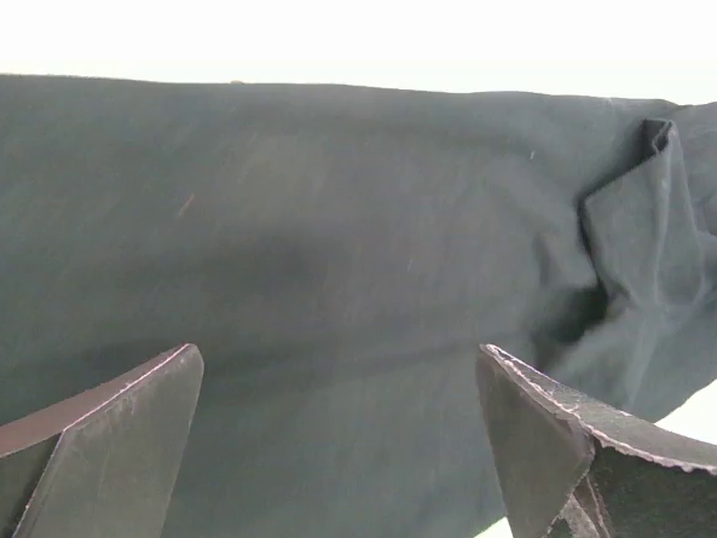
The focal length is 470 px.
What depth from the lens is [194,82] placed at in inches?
7.34

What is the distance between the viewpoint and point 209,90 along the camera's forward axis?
0.19 metres

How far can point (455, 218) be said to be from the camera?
25.0 cm

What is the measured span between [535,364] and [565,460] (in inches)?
8.25

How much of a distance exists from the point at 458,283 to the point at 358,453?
101mm

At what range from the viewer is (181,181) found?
186 millimetres

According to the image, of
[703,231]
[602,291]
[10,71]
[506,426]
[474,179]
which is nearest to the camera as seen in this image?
[506,426]

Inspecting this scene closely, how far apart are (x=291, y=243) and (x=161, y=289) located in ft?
0.19

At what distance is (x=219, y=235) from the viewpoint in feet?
0.64

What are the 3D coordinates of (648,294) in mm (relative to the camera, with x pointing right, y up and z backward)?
(195, -17, -313)

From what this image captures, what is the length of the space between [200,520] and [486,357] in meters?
0.14

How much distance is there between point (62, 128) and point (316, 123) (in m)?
0.10

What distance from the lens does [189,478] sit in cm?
19.2

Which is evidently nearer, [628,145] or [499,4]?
[499,4]

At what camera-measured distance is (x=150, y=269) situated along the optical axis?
18.2cm

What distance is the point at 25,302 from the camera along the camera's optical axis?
164 millimetres

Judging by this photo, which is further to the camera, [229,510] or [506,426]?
[229,510]

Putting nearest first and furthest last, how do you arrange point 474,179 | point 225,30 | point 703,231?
1. point 225,30
2. point 474,179
3. point 703,231

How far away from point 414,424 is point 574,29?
25.3 centimetres

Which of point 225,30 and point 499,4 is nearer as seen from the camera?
point 225,30

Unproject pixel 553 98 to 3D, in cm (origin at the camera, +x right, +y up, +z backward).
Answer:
(11.6, 10.2, -28.1)

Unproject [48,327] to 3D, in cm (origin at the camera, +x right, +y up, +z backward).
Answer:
(-11.1, -2.1, -16.7)

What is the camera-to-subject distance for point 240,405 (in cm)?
20.1
